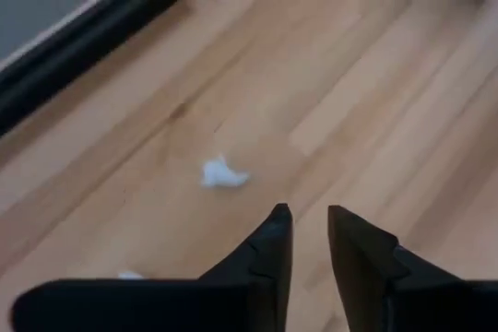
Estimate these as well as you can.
Can you confirm the white ghost at (x=220, y=176) lies to the right of the end effector?
=> No
